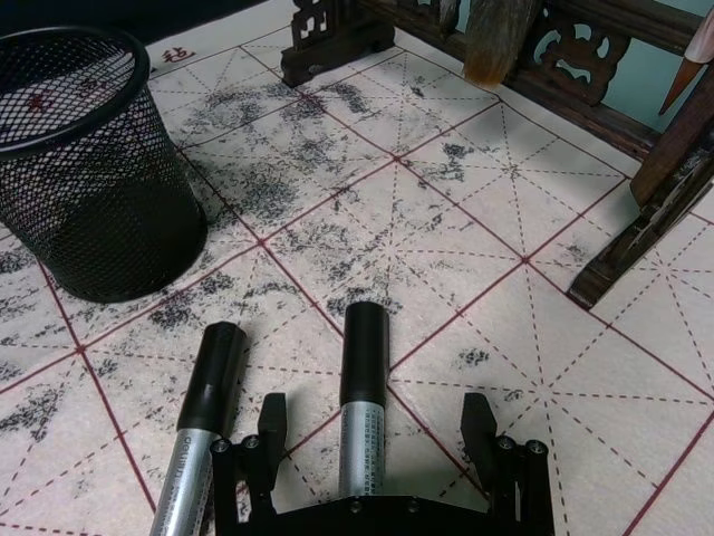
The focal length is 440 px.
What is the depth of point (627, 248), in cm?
19.2
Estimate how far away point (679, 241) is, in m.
0.23
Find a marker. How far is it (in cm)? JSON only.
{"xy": [365, 351], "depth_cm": 18.5}
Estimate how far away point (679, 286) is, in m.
0.22
